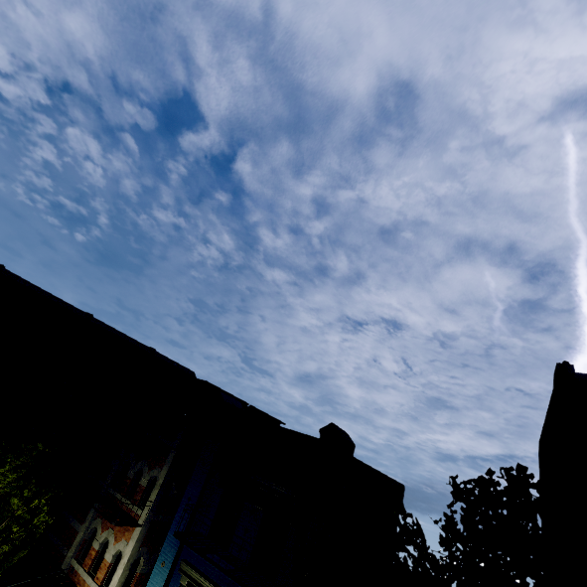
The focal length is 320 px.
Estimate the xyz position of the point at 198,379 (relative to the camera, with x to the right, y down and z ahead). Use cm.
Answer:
(-432, 380, 1428)

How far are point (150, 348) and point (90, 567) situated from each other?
41.3 ft

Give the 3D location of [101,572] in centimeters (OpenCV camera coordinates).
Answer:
(-708, 1019, 1186)

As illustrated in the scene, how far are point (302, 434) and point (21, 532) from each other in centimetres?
932

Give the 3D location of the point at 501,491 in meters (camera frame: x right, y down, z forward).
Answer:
(2.79, 2.65, 4.44)

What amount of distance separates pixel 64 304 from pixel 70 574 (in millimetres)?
12662

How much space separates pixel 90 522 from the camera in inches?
521

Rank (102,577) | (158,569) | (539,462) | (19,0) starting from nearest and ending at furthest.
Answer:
(158,569)
(102,577)
(539,462)
(19,0)

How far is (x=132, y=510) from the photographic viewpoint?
12.6 m

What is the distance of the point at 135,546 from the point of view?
11.7m

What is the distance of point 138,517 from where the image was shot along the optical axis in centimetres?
1237

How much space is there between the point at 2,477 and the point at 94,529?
6.03 meters

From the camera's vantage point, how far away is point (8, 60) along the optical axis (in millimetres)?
76548

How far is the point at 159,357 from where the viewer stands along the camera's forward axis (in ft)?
75.8

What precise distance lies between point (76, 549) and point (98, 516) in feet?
4.01

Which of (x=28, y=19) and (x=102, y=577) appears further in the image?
(x=28, y=19)

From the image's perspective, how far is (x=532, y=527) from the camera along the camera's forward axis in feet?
19.8

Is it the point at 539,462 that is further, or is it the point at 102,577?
the point at 539,462

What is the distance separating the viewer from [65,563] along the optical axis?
12.6 m

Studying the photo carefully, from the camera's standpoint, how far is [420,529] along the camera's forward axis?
5.37 meters

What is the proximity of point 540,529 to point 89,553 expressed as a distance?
15.2m

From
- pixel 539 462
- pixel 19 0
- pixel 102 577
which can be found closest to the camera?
pixel 102 577

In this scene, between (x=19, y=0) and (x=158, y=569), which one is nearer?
(x=158, y=569)
